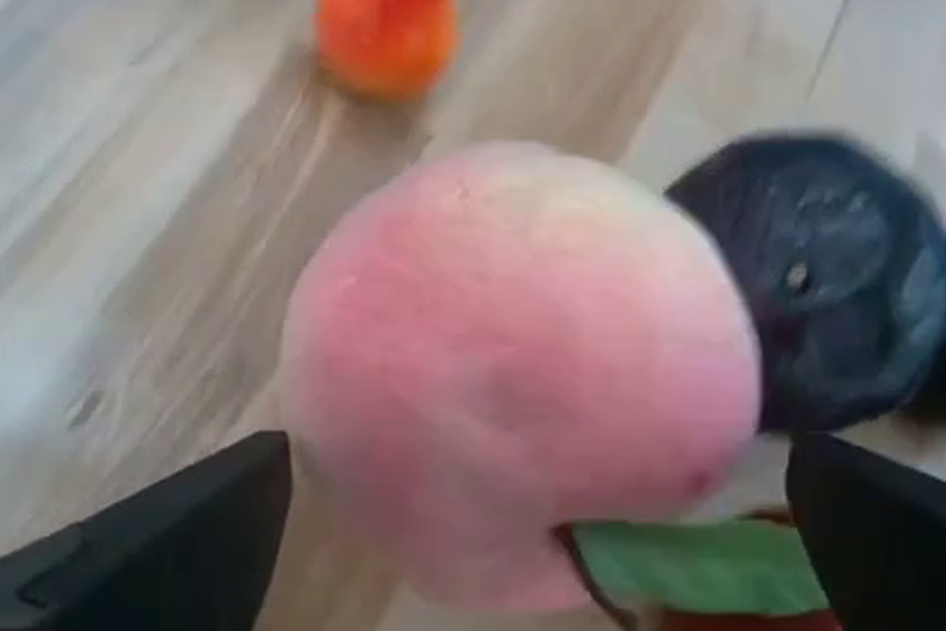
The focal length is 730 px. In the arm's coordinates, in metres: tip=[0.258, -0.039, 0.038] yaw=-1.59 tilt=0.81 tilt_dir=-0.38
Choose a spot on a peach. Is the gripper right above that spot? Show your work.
Peach: pixel (516, 370)
Going straight down, the gripper lands at: (554, 464)
Gap right in the image: about -0.014 m
Gap up in the image: about 0.007 m
Image right, in the arm's axes = (cos(yaw), sin(yaw)) = (cos(-1.59), sin(-1.59)) = (-0.019, -1.000)
Image up, in the arm's axes = (-sin(yaw), cos(yaw)) = (1.000, -0.019)
Move = gap right * image right + gap up * image up = -0.014 * (-0.019, -1.000) + 0.007 * (1.000, -0.019) = (0.007, 0.014) m
Target = tip + move = (0.258, -0.039) + (0.007, 0.014) = (0.265, -0.025) m
Distance to move = sqrt(0.007^2 + 0.014^2) = 0.016 m
Lined up (within 0.02 m)? 0.016 < 0.02, so yes
